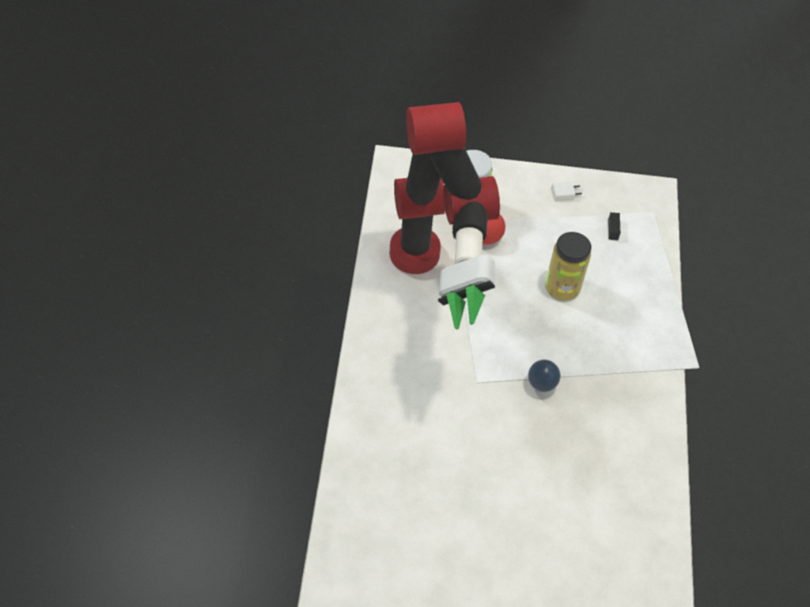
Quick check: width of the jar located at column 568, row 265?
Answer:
0.06 m
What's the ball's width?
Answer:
0.06 m
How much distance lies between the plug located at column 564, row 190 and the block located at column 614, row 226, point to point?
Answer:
0.13 m
